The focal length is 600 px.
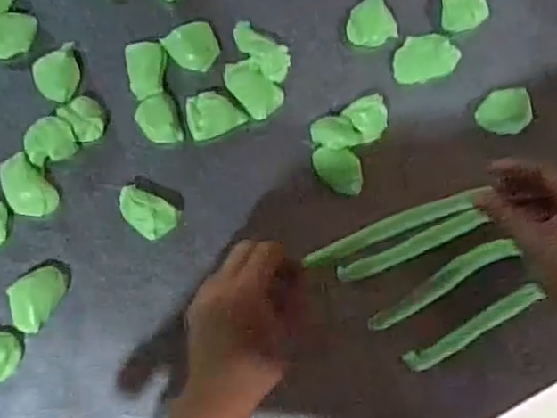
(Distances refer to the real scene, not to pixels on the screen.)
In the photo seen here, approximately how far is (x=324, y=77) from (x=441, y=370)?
0.284m

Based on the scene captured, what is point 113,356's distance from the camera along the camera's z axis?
1.657 feet

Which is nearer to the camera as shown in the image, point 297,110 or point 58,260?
point 58,260

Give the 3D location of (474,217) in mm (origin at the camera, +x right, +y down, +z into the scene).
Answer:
(158, 7, 498)

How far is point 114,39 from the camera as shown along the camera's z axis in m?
0.564

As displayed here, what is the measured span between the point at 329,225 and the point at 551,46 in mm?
284

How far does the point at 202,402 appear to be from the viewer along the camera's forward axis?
16.00 inches

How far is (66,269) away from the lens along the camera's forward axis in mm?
512

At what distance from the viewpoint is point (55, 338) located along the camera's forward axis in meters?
0.497

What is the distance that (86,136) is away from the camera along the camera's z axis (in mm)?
531

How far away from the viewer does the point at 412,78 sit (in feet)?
1.920

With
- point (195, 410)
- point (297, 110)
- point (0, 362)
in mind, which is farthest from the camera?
point (297, 110)

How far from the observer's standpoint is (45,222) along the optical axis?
52.1 centimetres

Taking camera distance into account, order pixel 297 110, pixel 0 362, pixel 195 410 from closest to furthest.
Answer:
pixel 195 410
pixel 0 362
pixel 297 110

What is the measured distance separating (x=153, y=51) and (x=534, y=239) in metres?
0.367

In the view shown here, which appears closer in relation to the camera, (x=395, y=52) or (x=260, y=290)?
(x=260, y=290)

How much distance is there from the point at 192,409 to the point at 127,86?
0.305 m

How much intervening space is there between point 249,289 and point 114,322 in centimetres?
14.4

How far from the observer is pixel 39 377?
0.490m

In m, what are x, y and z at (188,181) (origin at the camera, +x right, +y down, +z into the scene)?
(-0.081, -0.025, 0.541)

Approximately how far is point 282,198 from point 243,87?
109mm

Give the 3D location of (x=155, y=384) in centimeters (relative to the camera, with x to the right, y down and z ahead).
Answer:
(-10.4, 14.8, 50.6)

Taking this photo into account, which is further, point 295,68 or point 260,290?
point 295,68
